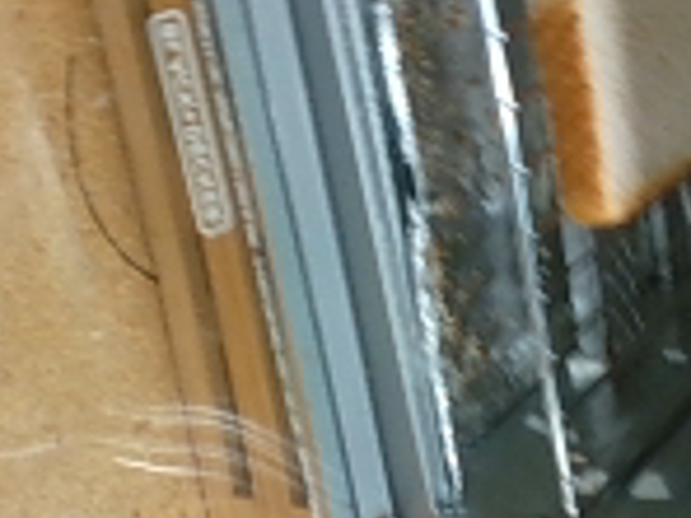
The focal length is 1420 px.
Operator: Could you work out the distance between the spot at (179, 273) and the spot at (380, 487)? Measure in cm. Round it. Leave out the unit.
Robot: 9
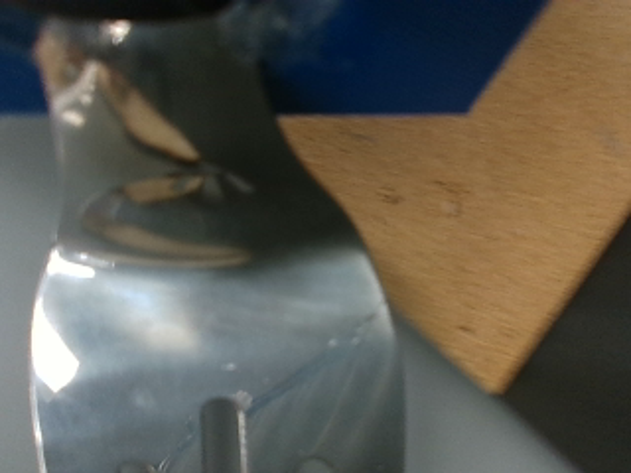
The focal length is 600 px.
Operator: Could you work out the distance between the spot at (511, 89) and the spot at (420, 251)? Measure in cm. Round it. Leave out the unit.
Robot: 13
